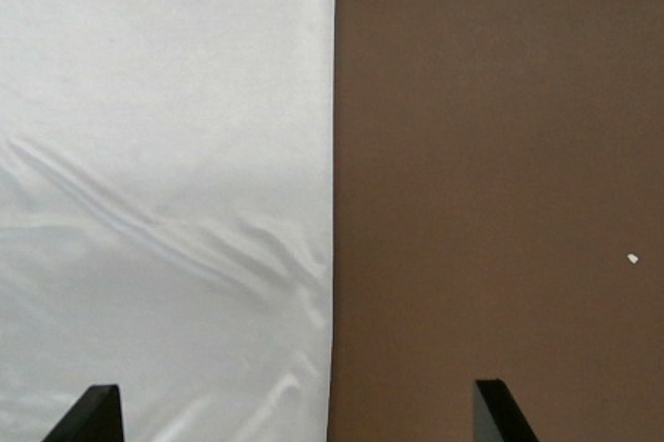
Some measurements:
1. What forward distance along the tool axis separates the fingertips from the tiny white crumb at (633, 257)?
(A) 57.9 cm
(B) 165.1 cm
(C) 97.7 cm
(D) 34.3 cm
(D)
2. Work out how far left or right the tiny white crumb at (633, 257) is from the claw.
(A) 26.8 cm to the right
(B) 26.8 cm to the left
(A)
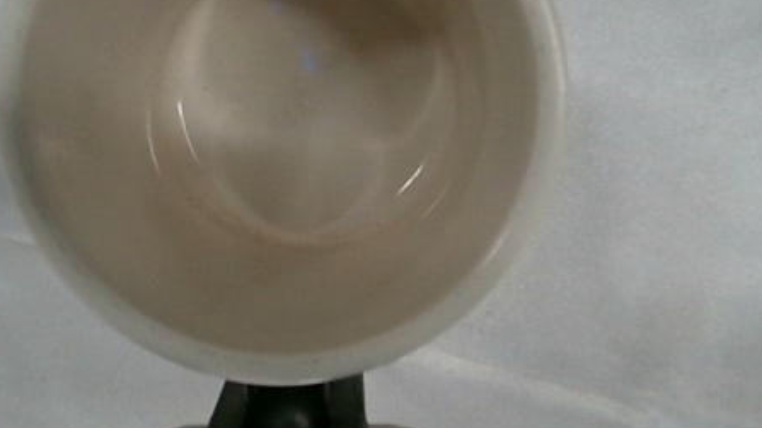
3. What forward distance along the tool axis separates the fingertips from the mug at (282, 92)?
(A) 9.6 cm
(B) 2.9 cm
(C) 4.3 cm
(D) 6.4 cm
(B)
4. Work out how far left or right the mug at (282, 92) is from the claw. I need it in cm.
0.5 cm to the left
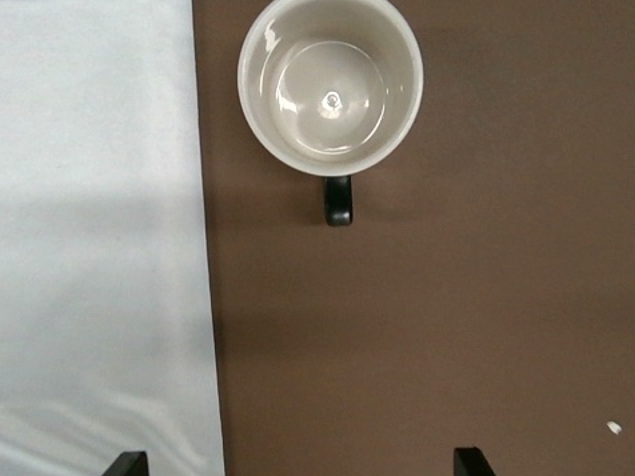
5. What forward distance along the tool axis separates the fingertips from the cloth at (42, 280)?
(A) 36.9 cm
(B) 18.7 cm
(B)
6. Work out how far left or right the cloth at (42, 280) is from the claw.
(A) 18.5 cm to the left
(B) 18.5 cm to the right
(A)
